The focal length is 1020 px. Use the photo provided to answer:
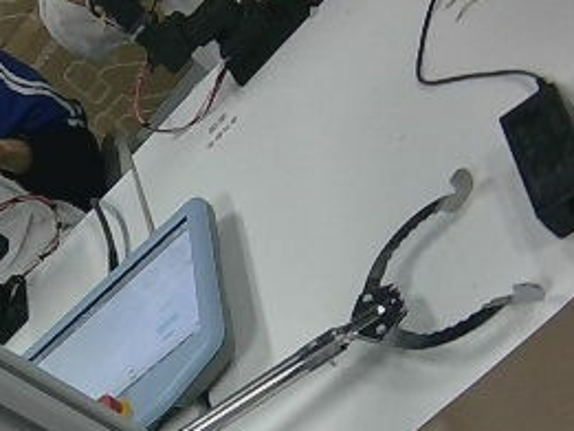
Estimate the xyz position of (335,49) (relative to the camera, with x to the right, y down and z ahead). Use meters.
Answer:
(0.046, -0.161, 1.013)

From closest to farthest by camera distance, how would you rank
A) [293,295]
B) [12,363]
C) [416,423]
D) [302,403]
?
[12,363] < [416,423] < [302,403] < [293,295]

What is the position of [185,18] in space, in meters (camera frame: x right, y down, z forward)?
(-0.108, -0.208, 1.092)

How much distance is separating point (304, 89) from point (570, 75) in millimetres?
314

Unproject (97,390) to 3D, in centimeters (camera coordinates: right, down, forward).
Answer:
(-17.1, 15.8, 90.7)

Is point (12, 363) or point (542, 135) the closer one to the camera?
point (12, 363)

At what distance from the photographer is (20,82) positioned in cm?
146.3

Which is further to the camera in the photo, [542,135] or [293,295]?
[293,295]

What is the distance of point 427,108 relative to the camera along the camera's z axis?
2.810ft

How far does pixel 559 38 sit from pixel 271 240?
0.949ft

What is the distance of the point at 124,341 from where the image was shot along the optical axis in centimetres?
92.2

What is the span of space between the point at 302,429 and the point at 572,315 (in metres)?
0.266

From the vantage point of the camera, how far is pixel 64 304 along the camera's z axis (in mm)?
1113

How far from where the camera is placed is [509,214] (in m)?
0.724

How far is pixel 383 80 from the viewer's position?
0.926m

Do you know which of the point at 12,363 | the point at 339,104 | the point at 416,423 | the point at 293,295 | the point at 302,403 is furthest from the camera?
the point at 339,104

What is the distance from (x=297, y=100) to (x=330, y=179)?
5.54 inches

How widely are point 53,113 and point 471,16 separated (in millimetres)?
747

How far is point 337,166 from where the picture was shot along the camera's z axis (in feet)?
2.956

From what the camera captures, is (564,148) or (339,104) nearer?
(564,148)

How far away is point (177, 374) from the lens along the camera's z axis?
2.728ft

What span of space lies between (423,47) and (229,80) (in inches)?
11.33

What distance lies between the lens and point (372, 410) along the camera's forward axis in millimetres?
708
